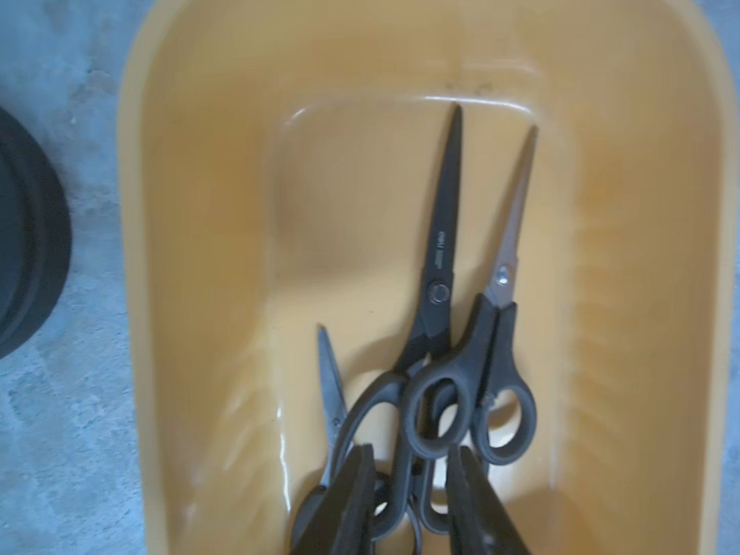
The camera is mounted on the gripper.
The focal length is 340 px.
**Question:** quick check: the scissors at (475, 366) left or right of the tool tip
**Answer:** Right for the scissors at (475, 366).

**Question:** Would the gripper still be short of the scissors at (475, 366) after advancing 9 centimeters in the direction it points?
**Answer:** No.

